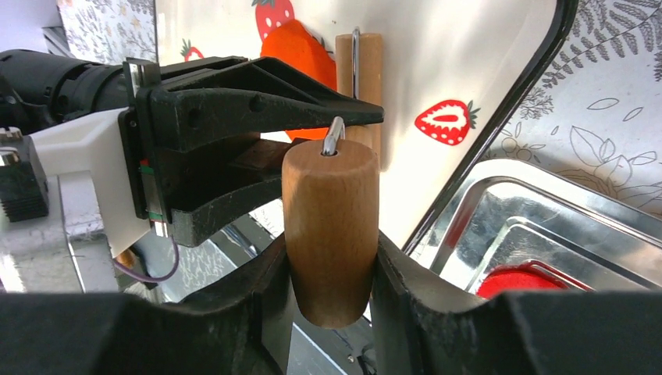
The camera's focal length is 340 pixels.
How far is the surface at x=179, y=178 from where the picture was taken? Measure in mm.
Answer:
151 millimetres
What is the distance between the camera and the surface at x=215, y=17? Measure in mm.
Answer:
320 millimetres
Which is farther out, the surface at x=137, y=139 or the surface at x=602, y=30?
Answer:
the surface at x=602, y=30
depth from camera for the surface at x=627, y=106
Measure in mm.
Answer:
167 millimetres
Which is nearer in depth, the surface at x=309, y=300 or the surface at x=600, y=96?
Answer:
the surface at x=309, y=300
